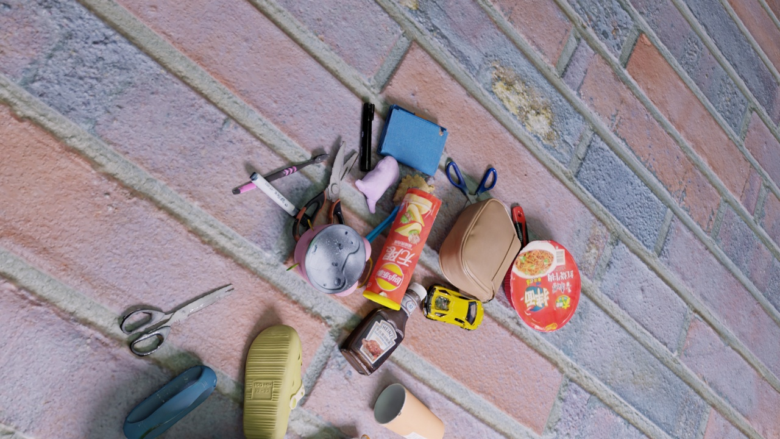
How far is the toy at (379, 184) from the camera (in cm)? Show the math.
Opposite edges: (360, 191), (396, 161)
True size parallel to the image plane: about 8.9 cm
Apparent size = sqrt((396 - 360)^2 + (191 - 161)^2) = 47 px
Focal length: about 560 px
Distance from the camera = focal length * true size / apparent size = 560 * 8.9 / 47 = 106.0 cm
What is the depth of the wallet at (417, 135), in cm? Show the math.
Opposite edges: (383, 127), (442, 152)
True size parallel to the image plane: about 12.7 cm
Apparent size = sqrt((442 - 383)^2 + (152 - 127)^2) = 64 px
Distance from the camera = focal length * true size / apparent size = 560 * 12.7 / 64 = 111.1 cm
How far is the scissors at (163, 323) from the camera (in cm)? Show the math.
Opposite edges: (126, 334), (232, 285)
True size parallel to the image plane: about 18.1 cm
Apparent size = sqrt((232 - 126)^2 + (334 - 285)^2) = 117 px
Distance from the camera = focal length * true size / apparent size = 560 * 18.1 / 117 = 86.6 cm
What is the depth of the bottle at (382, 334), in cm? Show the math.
Opposite edges: (421, 285), (351, 365)
True size parallel to the image plane: about 19.6 cm
Apparent size = sqrt((421 - 351)^2 + (365 - 285)^2) = 106 px
Distance from the camera = focal length * true size / apparent size = 560 * 19.6 / 106 = 103.5 cm
